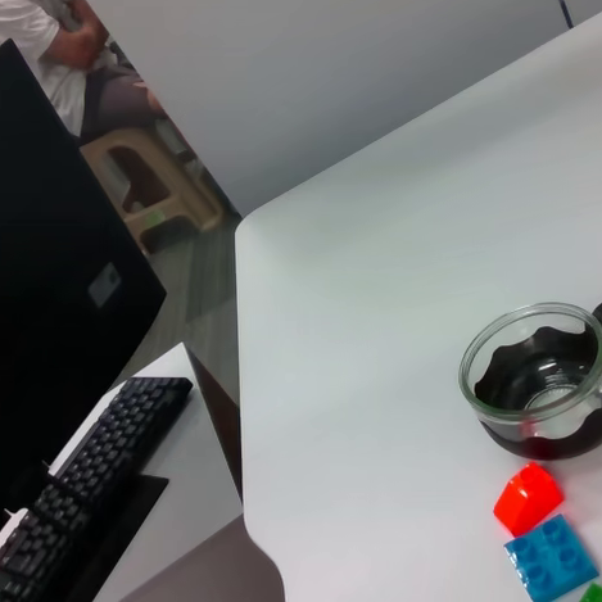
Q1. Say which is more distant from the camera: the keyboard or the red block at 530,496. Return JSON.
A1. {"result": "keyboard"}

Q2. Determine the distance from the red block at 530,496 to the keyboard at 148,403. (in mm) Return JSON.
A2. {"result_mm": 651}

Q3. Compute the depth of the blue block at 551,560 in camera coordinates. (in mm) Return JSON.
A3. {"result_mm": 348}

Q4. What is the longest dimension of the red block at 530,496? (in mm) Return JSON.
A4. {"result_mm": 33}

